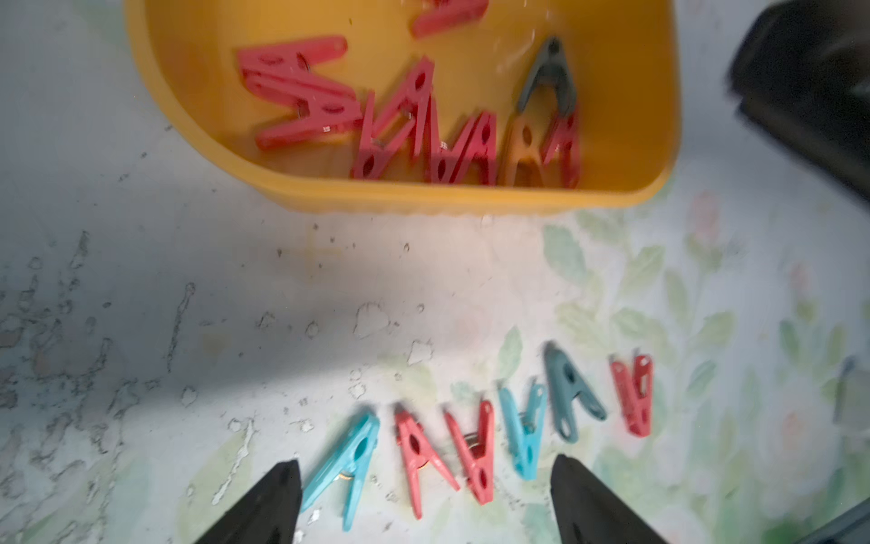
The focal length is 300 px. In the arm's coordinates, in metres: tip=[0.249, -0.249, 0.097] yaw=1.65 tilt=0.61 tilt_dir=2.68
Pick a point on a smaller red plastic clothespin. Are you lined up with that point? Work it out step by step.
Smaller red plastic clothespin: pixel (418, 454)
Going straight down, the gripper lands at: (376, 390)
Gap right in the picture ≈ 0.022 m
Gap up in the picture ≈ -0.034 m
Picture right, in the arm's axes = (cos(yaw), sin(yaw)) = (cos(1.65), sin(1.65)) = (-0.079, 0.997)
Picture up, in the arm's axes = (-sin(yaw), cos(yaw)) = (-0.997, -0.079)
Move = gap right × picture right + gap up × picture up = 0.022 × (-0.079, 0.997) + (-0.034) × (-0.997, -0.079) = (0.032, 0.025) m
New position = tip + move = (0.249, -0.249) + (0.032, 0.025) = (0.281, -0.224) m
Length of the move = √(0.032² + 0.025²) = 0.041 m
Lined up (within 0.02 m)? 0.041 ≥ 0.02, so no
